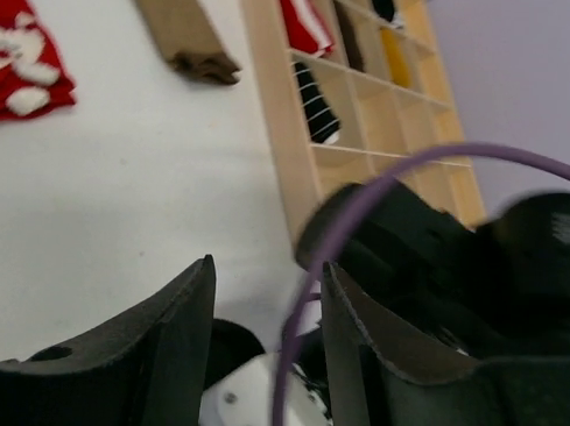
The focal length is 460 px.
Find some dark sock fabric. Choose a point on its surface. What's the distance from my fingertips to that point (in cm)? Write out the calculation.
Where the fingertips would meet: at (266, 269), depth ≈ 14.9 cm
Dark sock fabric: at (324, 123), depth ≈ 49.2 cm
Forward = object depth − fingertip depth = 49.2 − 14.9 = 34.3 cm
Right of the fingertips ≈ 4.9 cm
Down from the fingertips ≈ -11.6 cm
Total distance = √(forward² + right² + down²) = √(34.3² + 4.9² + (-11.6)²) = 36.5 cm
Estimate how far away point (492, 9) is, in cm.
78.2
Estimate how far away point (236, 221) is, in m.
0.43
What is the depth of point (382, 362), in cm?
7.0
